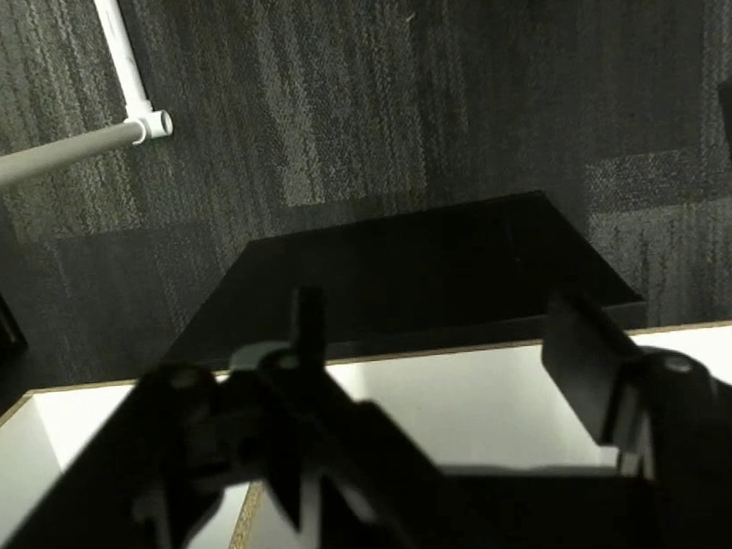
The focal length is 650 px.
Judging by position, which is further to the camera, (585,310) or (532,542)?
(585,310)

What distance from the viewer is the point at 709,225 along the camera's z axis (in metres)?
1.094

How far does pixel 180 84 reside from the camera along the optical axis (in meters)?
1.076

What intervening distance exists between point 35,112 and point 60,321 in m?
0.395

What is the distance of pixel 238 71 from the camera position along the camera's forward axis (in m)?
1.063

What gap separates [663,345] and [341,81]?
65.4 centimetres

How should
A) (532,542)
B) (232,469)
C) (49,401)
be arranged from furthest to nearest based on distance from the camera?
(49,401) > (232,469) > (532,542)

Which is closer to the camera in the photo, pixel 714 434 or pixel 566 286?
pixel 714 434

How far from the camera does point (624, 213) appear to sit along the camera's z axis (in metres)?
1.099

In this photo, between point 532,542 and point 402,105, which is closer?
point 532,542

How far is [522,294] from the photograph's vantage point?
0.720 meters

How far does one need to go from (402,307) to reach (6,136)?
2.758ft

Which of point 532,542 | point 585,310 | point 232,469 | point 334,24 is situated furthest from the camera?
point 334,24

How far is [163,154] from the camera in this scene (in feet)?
3.657

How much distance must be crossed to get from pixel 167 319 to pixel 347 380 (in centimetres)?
65.9

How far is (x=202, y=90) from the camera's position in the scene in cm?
107.7

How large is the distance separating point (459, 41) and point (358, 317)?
20.56 inches

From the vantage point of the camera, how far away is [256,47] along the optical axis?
1.049 m

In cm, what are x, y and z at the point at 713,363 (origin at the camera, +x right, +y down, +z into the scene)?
(32.2, 8.3, 63.2)

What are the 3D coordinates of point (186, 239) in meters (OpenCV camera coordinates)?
(-0.325, -0.064, 1.159)

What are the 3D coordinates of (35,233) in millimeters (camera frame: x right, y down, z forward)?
(-617, -76, 1176)

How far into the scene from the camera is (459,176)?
1.095 m

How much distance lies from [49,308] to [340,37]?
74.6cm
